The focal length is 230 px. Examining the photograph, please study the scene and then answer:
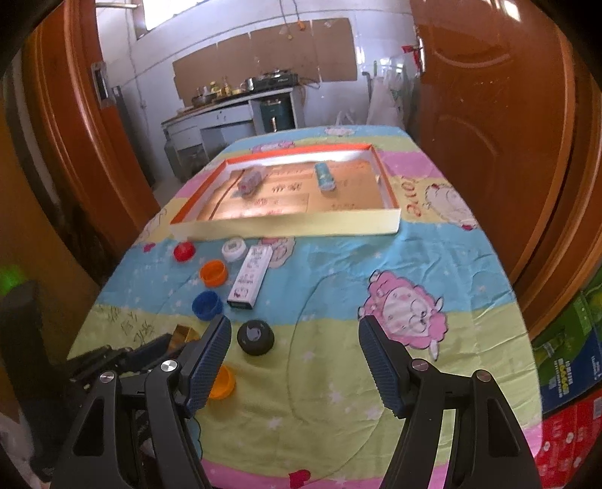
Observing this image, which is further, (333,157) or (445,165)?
(445,165)

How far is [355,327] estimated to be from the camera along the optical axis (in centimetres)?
18.0

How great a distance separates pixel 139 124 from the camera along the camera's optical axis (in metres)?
2.00

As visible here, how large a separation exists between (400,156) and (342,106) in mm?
1764

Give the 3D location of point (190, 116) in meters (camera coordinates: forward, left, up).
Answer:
(1.523, 0.887, 1.171)

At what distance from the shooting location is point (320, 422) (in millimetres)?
130

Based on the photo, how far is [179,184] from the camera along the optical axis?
2.28 metres

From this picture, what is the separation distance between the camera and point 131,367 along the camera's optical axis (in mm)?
140

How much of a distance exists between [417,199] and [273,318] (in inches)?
10.00

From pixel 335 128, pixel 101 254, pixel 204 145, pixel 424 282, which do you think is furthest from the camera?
pixel 204 145

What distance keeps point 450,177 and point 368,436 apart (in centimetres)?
90.7

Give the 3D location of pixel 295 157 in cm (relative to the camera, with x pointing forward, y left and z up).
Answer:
(42.1, 0.4, 19.4)

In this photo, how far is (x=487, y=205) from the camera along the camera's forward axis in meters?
0.49

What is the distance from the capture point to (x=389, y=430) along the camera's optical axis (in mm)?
116

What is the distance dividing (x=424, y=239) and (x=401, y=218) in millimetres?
43

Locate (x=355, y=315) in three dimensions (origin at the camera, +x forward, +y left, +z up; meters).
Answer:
(0.187, -0.049, -0.049)

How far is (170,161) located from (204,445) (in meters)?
2.57

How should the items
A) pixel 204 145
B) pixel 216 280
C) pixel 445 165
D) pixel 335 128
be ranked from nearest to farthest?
1. pixel 216 280
2. pixel 335 128
3. pixel 445 165
4. pixel 204 145

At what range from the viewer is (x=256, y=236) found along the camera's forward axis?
0.28 m

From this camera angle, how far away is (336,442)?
0.12 m

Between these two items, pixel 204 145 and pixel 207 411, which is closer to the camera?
pixel 207 411

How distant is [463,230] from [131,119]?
3276mm

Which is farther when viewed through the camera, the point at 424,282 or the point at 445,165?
the point at 445,165
